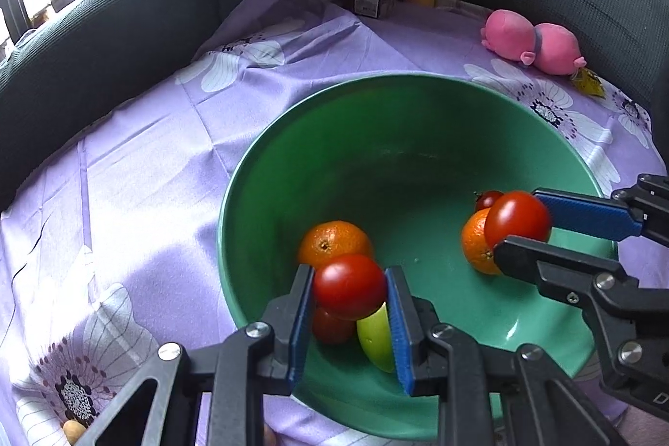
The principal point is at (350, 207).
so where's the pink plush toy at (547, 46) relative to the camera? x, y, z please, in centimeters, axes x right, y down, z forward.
(30.6, -24.4, 35.0)

